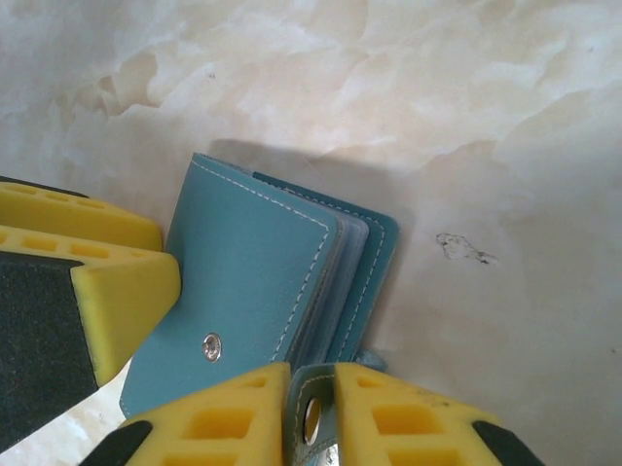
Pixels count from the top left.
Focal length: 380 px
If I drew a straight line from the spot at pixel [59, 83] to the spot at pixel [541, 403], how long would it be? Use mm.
252mm.

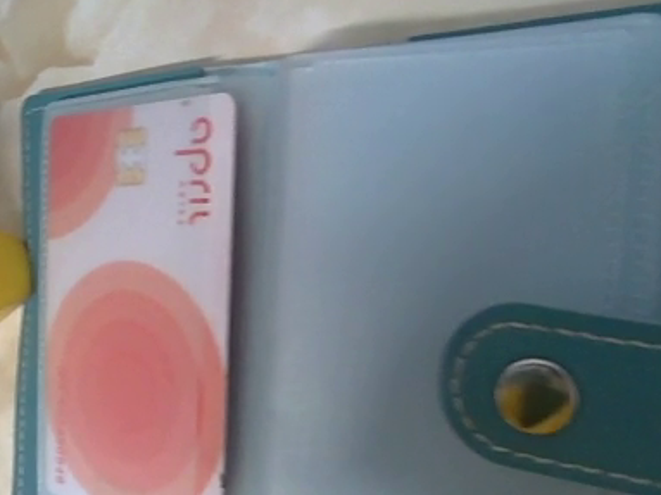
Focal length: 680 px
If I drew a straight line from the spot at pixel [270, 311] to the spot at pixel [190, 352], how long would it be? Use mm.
20mm.

